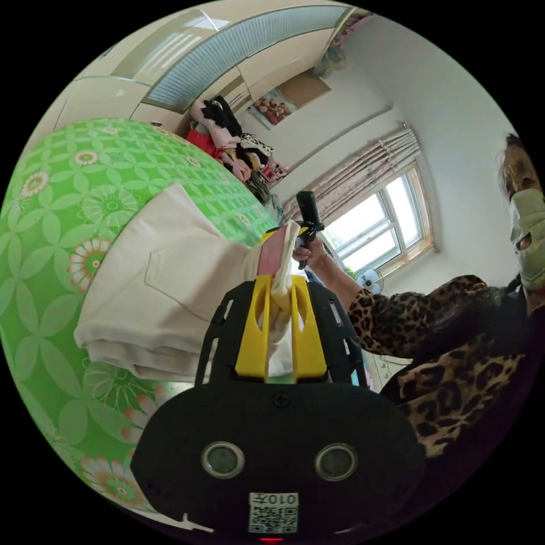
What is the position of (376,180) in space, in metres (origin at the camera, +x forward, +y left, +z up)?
(1.842, -1.528, 1.458)

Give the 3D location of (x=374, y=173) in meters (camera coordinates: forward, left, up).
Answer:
(1.757, -1.461, 1.525)

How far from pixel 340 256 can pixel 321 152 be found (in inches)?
80.94

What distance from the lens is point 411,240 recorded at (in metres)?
2.882

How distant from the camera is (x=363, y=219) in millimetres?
2741

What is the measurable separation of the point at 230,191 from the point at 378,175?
235.4 cm

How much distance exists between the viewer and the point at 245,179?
1656mm

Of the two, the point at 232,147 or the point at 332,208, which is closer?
the point at 232,147

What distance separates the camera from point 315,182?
2013 millimetres

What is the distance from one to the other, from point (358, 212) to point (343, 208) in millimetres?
769

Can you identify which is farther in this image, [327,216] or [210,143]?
[327,216]

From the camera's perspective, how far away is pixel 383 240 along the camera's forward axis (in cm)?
296.5

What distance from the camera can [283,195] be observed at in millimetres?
2214

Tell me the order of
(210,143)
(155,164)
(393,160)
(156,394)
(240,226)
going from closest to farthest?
1. (156,394)
2. (155,164)
3. (240,226)
4. (210,143)
5. (393,160)

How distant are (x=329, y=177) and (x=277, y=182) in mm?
763

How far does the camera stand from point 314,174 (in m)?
1.998

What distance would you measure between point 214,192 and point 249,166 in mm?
1553

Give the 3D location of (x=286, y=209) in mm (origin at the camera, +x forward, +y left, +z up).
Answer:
(2204, -174, 1002)

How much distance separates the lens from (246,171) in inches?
63.40

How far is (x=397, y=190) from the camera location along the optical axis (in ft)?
7.454

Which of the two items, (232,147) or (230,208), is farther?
(232,147)

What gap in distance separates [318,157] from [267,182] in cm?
84.6

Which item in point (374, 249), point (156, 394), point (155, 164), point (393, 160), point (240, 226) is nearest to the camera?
point (156, 394)
